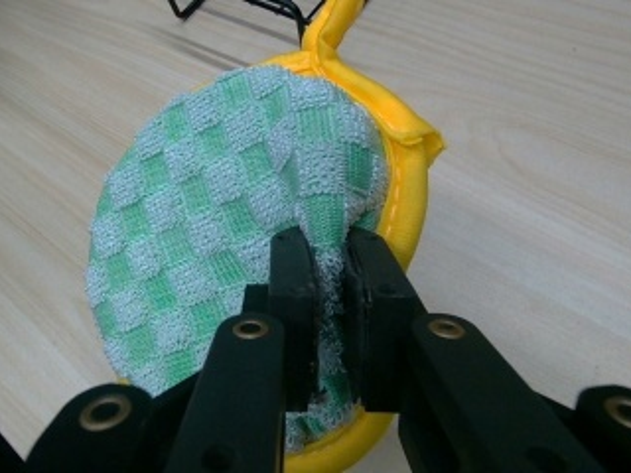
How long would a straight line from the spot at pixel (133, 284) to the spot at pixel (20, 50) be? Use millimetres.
280 mm.
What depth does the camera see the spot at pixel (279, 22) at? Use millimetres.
275 mm.
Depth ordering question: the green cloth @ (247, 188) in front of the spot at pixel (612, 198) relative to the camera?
Yes.
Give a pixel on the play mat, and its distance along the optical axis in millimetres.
The camera can't see the play mat from here.
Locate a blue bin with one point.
I don't see the blue bin anywhere in the frame.
